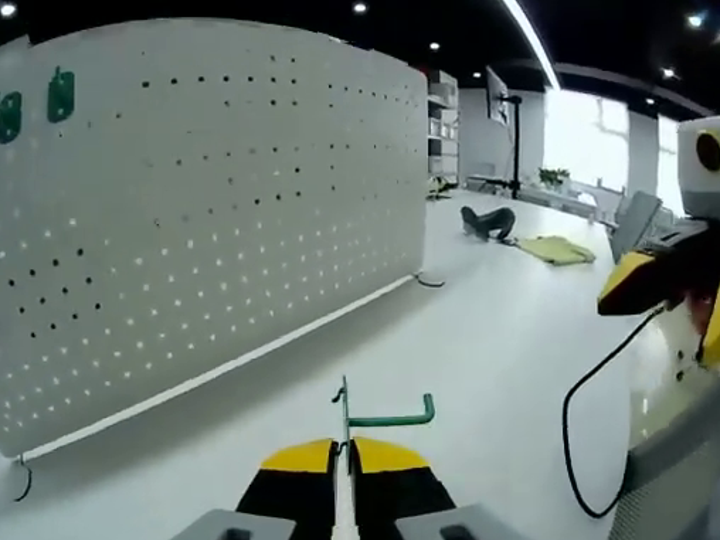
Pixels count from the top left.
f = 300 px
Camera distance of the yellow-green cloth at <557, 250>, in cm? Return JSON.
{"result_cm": 72.0}
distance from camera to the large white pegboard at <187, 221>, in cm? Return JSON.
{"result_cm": 23.7}
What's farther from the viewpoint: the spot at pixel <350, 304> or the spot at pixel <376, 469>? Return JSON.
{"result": "spot at pixel <350, 304>"}
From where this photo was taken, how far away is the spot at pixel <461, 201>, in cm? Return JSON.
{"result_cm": 141.1}
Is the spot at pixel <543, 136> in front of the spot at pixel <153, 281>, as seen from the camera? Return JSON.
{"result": false}
